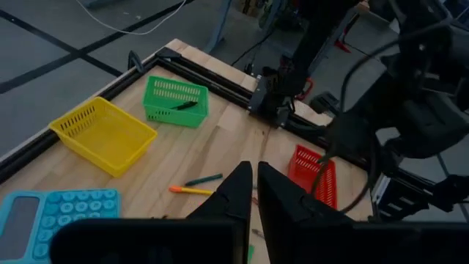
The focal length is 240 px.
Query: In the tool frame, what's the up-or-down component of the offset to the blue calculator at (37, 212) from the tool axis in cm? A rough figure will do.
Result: down by 17
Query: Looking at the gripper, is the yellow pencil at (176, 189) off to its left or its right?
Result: left
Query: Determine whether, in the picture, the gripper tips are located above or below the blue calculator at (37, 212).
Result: above
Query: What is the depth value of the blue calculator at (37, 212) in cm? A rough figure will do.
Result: 35
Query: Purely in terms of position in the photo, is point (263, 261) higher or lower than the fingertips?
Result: lower
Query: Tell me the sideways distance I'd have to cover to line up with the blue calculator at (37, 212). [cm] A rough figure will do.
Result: left by 31
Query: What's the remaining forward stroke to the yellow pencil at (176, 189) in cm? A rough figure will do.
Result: 31
